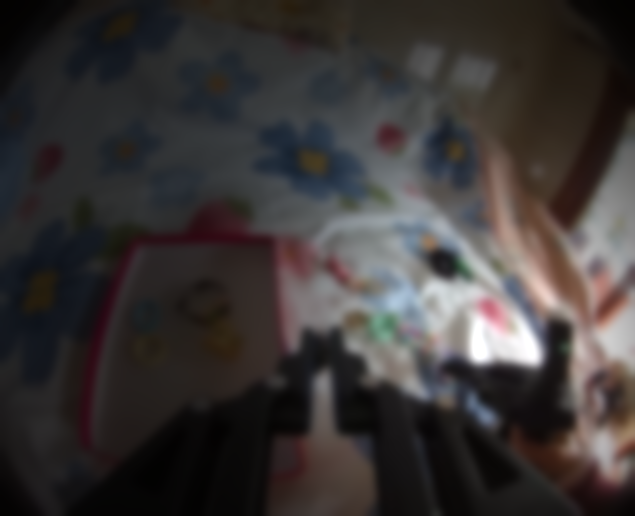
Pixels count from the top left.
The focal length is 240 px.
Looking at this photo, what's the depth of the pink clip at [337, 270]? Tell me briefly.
Maybe 349 mm.
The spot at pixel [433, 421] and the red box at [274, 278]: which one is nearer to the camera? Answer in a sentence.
The nearer one is the spot at pixel [433, 421].
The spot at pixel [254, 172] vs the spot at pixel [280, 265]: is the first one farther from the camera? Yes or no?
Yes
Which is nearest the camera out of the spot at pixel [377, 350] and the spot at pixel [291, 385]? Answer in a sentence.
The spot at pixel [291, 385] is closest.
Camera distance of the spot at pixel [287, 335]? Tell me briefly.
Approximately 267 mm.
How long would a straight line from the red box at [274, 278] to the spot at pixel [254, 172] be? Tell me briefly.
roughly 278 mm
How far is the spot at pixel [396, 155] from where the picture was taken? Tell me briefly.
Depth: 667 mm.
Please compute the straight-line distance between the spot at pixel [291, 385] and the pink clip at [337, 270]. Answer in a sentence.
They're about 272 mm apart.
